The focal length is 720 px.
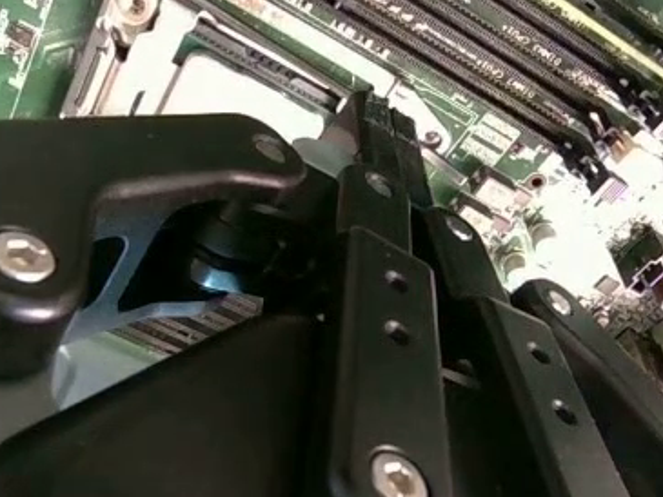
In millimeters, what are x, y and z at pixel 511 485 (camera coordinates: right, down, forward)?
(21, 28, 85)

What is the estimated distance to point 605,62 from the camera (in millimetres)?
178

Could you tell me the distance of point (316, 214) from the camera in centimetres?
12.2

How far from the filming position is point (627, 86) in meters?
0.180

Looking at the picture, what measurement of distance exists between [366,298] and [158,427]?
3.3cm

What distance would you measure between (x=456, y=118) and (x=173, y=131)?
103 mm

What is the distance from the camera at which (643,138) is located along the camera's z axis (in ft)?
0.588

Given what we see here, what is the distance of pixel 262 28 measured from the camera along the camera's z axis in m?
0.179

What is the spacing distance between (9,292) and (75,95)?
0.130 metres

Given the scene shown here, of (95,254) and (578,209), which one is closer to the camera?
(95,254)

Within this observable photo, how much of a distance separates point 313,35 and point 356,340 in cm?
11.5

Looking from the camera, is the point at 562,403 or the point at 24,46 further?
the point at 24,46

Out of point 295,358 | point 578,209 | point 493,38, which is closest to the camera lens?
point 295,358

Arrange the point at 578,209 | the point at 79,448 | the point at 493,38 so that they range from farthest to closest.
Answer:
1. the point at 578,209
2. the point at 493,38
3. the point at 79,448

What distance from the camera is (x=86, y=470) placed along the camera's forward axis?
6.1cm

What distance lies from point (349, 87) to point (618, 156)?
2.71 inches

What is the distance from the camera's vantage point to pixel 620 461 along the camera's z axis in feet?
0.355

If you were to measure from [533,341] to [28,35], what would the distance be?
0.488 ft

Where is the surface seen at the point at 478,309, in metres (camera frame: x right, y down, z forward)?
(0.022, 0.009, 0.108)

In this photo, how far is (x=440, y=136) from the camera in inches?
7.65

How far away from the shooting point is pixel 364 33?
0.580ft

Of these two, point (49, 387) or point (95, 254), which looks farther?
point (95, 254)

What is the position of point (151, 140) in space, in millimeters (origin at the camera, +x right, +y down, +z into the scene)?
(-26, -15, 103)
